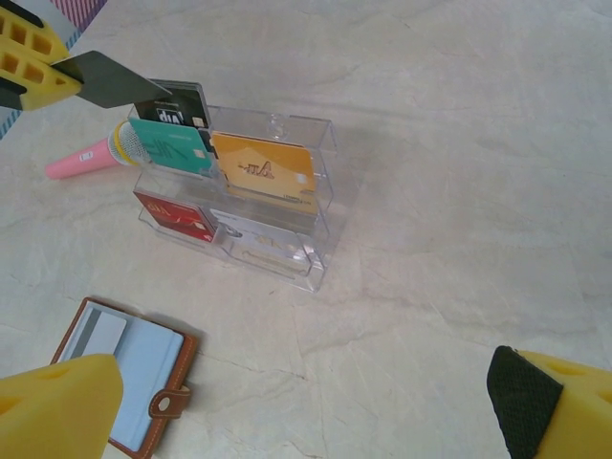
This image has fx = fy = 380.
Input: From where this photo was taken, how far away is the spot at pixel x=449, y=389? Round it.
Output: 26 cm
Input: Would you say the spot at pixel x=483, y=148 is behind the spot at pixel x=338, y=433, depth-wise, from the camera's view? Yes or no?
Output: yes
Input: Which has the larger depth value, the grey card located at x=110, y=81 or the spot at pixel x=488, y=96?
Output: the spot at pixel x=488, y=96
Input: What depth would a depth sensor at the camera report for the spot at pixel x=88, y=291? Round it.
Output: 40 cm
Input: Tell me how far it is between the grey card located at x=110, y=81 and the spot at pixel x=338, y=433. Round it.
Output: 30 cm
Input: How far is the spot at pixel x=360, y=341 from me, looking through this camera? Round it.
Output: 29 cm
